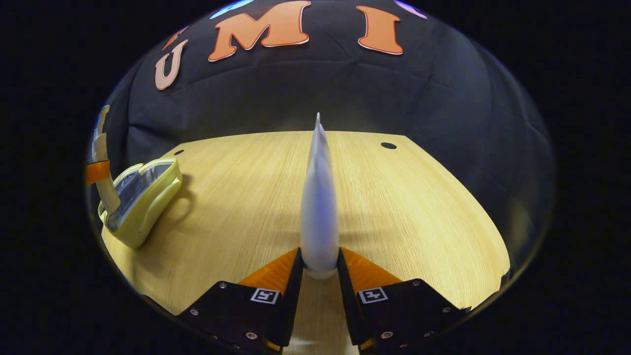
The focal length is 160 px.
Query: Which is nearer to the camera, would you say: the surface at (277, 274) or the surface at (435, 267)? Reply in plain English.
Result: Out of the surface at (277, 274) and the surface at (435, 267), closest to the camera is the surface at (277, 274).
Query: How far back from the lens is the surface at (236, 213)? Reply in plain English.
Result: The depth of the surface at (236, 213) is 237 mm.
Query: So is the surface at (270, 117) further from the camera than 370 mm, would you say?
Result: Yes.
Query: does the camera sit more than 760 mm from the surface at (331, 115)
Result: No.
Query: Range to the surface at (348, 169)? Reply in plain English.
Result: The surface at (348, 169) is at a depth of 344 mm.
